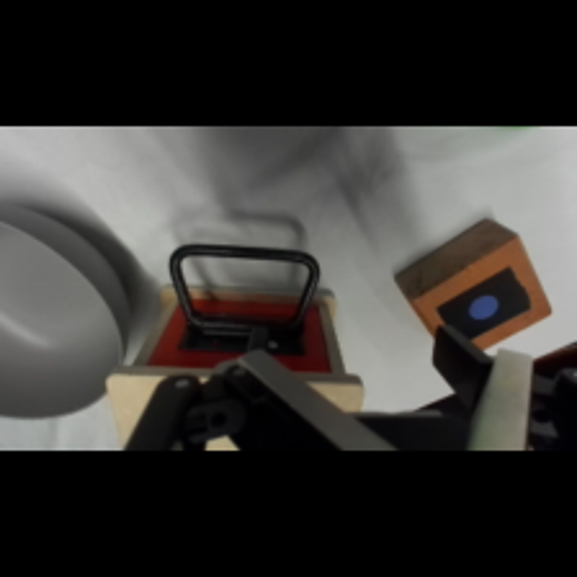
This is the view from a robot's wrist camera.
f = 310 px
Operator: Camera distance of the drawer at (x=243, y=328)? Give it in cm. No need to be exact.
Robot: 23 cm
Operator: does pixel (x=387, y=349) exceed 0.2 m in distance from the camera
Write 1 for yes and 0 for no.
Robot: 1
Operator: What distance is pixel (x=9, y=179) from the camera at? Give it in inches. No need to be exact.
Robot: 9 in
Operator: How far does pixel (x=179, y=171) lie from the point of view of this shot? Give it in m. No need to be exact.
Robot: 0.23 m
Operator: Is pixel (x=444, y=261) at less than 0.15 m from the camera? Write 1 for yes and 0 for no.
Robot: 0
